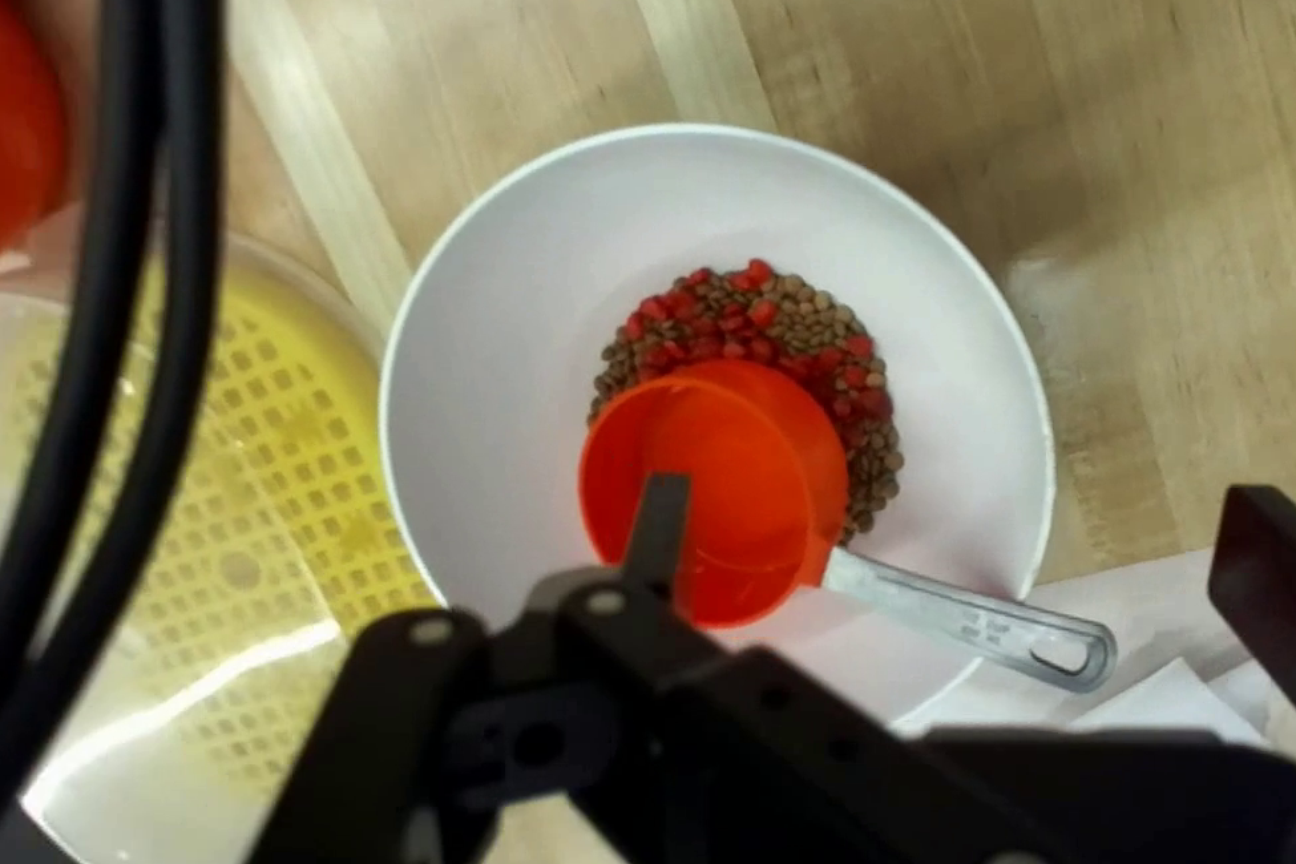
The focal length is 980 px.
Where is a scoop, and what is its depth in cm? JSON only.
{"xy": [719, 422], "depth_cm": 28.7}
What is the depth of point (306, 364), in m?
0.32
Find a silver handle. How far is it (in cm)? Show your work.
Position in the image: (1050, 644)
Opposite edges: (823, 582), (1113, 665)
Size in pixels = sqrt((1113 - 823)^2 + (665 - 582)^2) = 302 px
Physical size: about 7.5 cm
Depth = focal length * physical size / size in pixels = 980 * 7.5 / 302 = 24.3 cm
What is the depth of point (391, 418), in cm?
25.6
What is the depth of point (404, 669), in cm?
10.0
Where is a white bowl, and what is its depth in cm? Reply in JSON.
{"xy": [649, 202], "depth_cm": 25.7}
